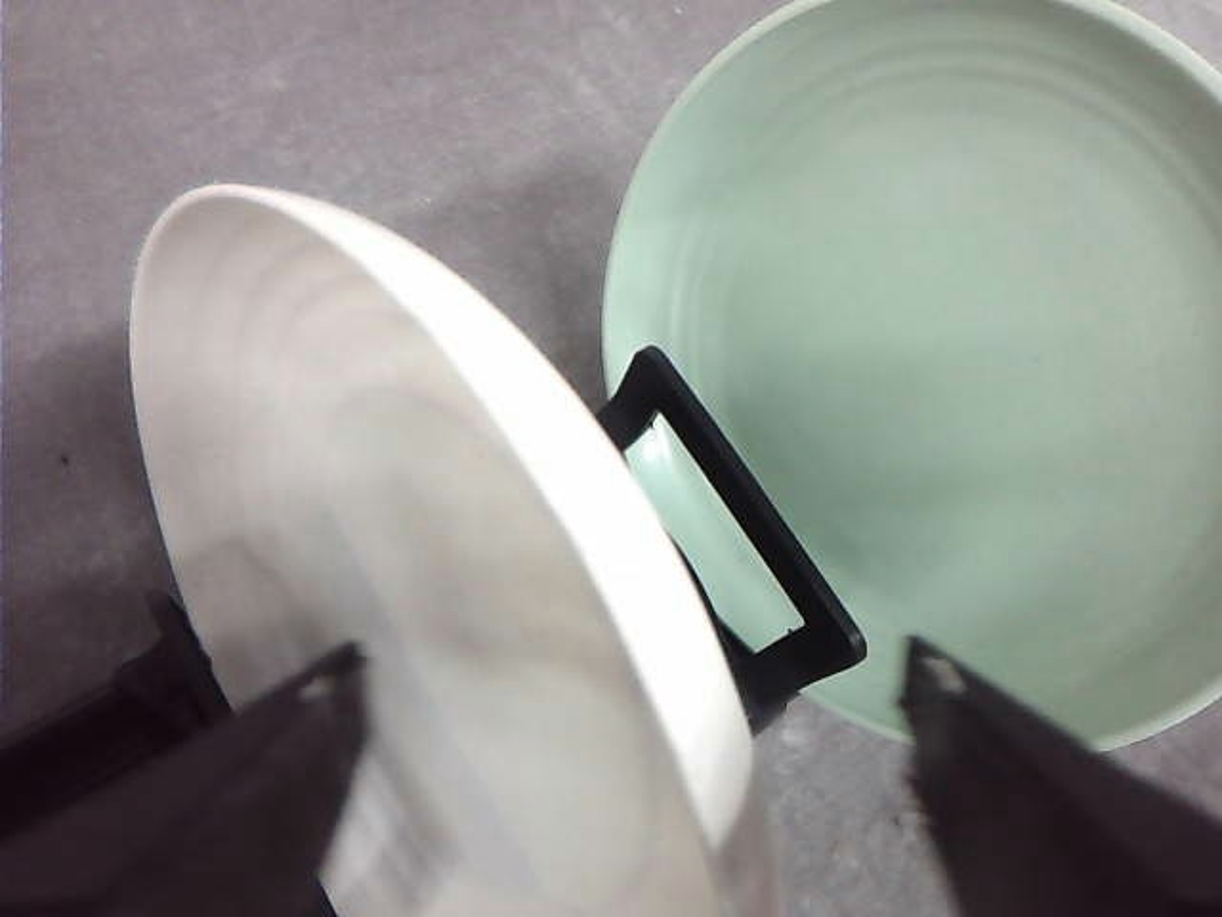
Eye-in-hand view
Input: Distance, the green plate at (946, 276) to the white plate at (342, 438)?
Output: 6.3in.
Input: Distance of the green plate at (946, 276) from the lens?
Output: 9.1in.
